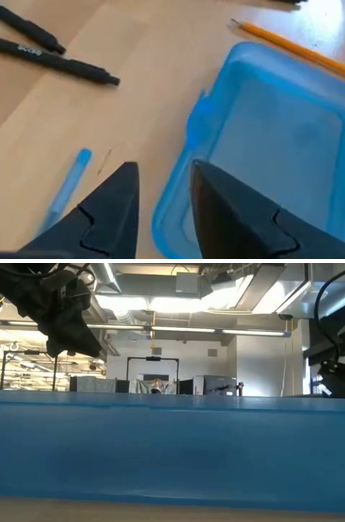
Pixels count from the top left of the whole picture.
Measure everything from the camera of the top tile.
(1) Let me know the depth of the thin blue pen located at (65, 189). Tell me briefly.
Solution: 23.5 centimetres.
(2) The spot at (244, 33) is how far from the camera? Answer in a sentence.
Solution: It's about 38.7 centimetres away.
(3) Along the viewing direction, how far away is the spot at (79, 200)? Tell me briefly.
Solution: Estimated at 23.6 centimetres.
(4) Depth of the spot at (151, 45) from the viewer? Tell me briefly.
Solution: Somewhere near 32.8 centimetres.
